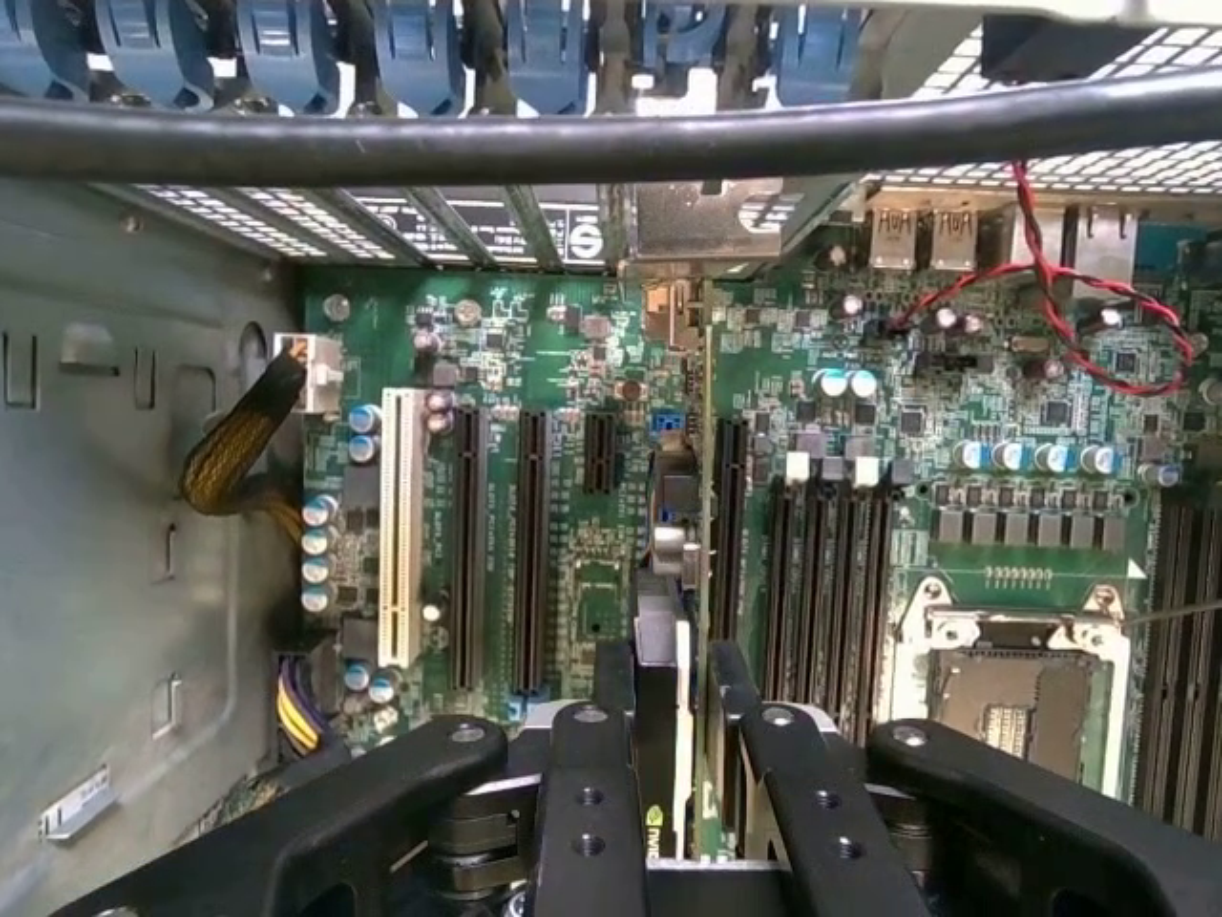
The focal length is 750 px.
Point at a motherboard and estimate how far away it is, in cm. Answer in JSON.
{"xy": [913, 516], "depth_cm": 23.9}
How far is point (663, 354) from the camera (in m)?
0.24
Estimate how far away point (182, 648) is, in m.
0.19
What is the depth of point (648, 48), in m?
0.12
